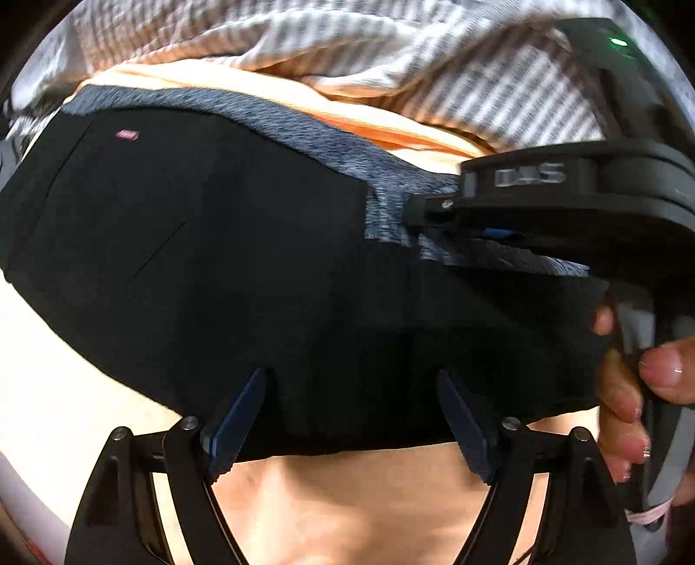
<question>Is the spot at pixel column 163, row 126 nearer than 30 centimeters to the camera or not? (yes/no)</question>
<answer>Yes</answer>
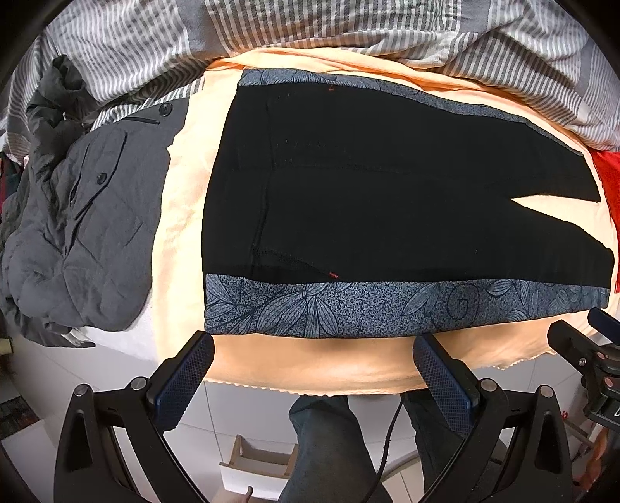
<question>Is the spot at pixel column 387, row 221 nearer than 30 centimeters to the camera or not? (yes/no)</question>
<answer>Yes</answer>
